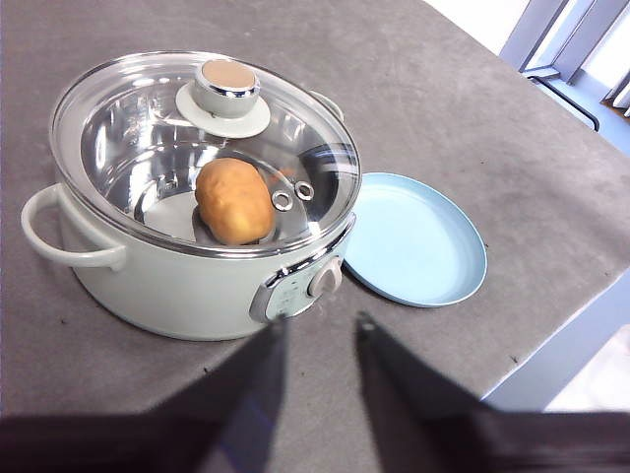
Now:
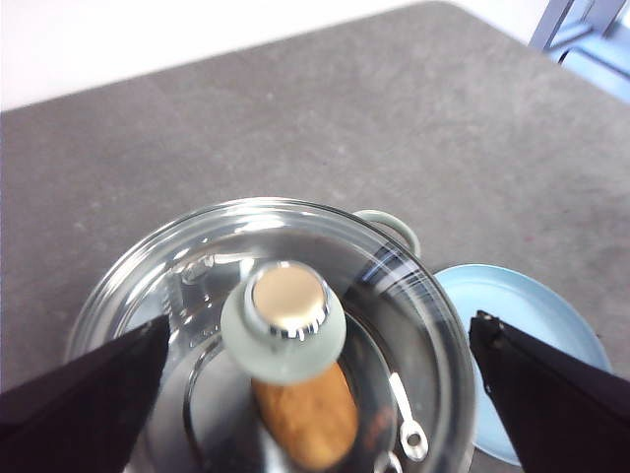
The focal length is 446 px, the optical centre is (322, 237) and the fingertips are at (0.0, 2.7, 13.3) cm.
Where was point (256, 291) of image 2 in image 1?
[205, 68]
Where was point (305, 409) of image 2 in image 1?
[233, 192]
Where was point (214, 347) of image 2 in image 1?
[171, 174]
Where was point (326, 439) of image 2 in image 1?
[246, 215]
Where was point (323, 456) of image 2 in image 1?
[242, 228]
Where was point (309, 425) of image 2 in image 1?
[235, 202]
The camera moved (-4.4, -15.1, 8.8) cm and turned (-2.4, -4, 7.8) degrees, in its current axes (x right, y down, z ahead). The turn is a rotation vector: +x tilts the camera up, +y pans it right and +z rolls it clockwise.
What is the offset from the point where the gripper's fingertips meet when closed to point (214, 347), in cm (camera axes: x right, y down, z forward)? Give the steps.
Match in image 1: (171, 174)
Lens distortion: small
With the camera's turn undone = (171, 174) rotated by (2.4, 4, -7.8) degrees = (196, 175)
Shift in y = 175 - 347 = -172 px
Pixels from centre = 175 - 237 = -62 px
Depth = (focal length · move down - pixels from centre · move ahead) / shift = (446 · (-15.1) - (-62) · 8.8) / (-172) = (-6734.6 - (-545.6)) / (-172) = -6189 / (-172) = 36.0 cm
Right of the camera = (x - centre x) · depth / focal length = (214 - 322) · 36.0 / 446 = -8.7 cm
Down from the camera = (y - centre y) · depth / focal length = (347 - 237) · 36.0 / 446 = 8.9 cm
From the fingertips = (right, down, depth) - fingertips = (-8.7, 8.9, 36.0) - (0.0, 2.7, 13.3) = (-8.7, 6.2, 22.7) cm
Between the fingers? no
